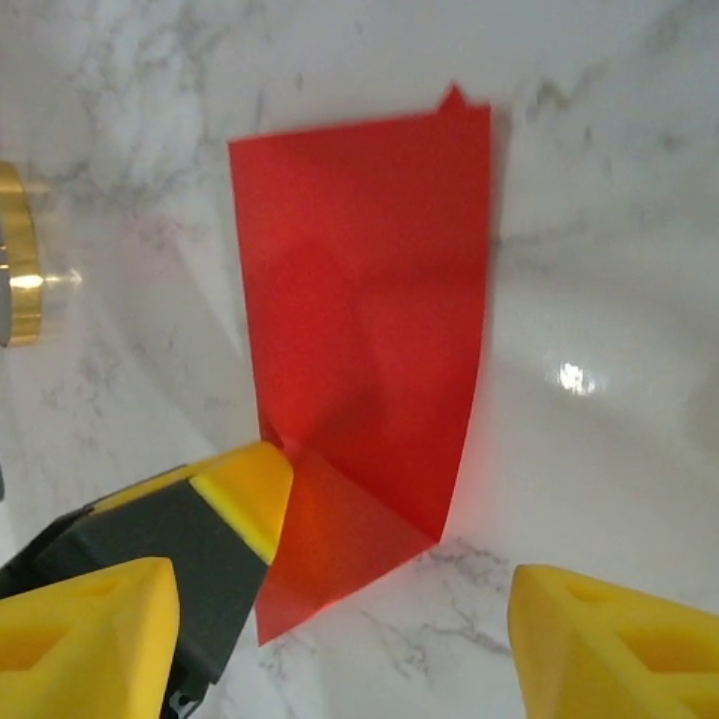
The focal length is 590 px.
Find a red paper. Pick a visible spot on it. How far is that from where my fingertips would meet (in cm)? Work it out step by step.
Where the fingertips would meet: pixel (344, 591), depth ≈ 9.3 cm
Red paper: pixel (363, 217), depth ≈ 15.9 cm
Ahead = object depth - fingertip depth = 15.9 - 9.3 = 6.6 cm
Right of the fingertips ≈ 0.5 cm
Down from the fingertips ≈ -7.6 cm
Straight-line distance = √(ahead² + right² + down²) = √(6.6² + 0.5² + (-7.6)²) = 10.1 cm
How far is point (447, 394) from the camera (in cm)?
14.7
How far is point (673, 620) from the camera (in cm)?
7.1
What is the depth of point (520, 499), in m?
0.135
